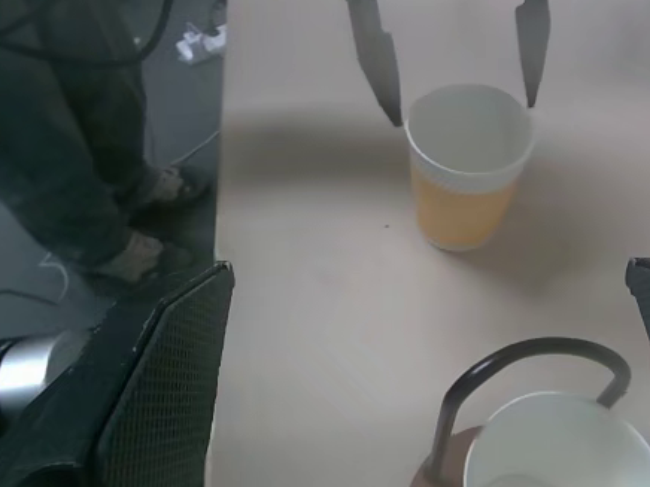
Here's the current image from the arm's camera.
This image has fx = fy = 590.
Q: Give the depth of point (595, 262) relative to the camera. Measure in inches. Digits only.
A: 14.0
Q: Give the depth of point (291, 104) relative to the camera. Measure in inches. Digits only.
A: 18.0
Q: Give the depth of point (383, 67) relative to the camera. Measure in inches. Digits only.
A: 12.3
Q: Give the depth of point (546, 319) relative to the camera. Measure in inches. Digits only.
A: 13.3
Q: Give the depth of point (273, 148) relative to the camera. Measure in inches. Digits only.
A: 17.1
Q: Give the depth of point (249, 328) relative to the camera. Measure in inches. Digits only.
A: 14.1
